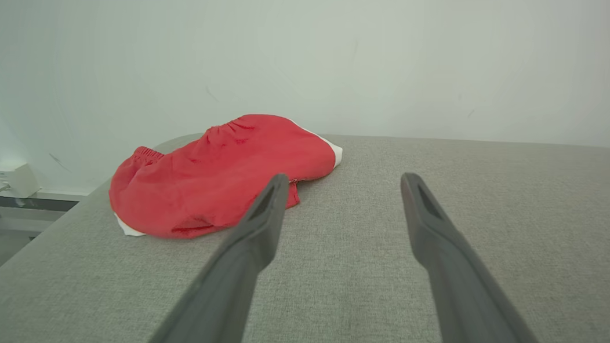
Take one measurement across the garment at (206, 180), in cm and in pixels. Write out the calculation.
True size ≈ 24.4 cm
Edge pixels: (112, 209), (330, 143)
Size in the image = √((330 - 112)² + (209 - 143)²) = 228 px
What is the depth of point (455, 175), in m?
0.355
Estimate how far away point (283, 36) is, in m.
0.571
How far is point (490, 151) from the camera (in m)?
0.430
